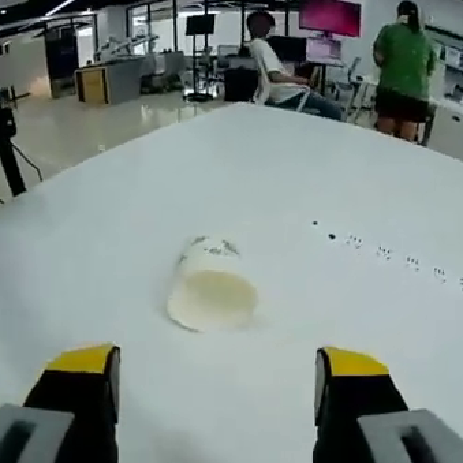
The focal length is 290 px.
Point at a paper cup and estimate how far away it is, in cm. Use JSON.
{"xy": [212, 297], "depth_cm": 23.7}
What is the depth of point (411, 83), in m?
1.495
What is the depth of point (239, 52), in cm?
387.4
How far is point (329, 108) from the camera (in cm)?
198.5
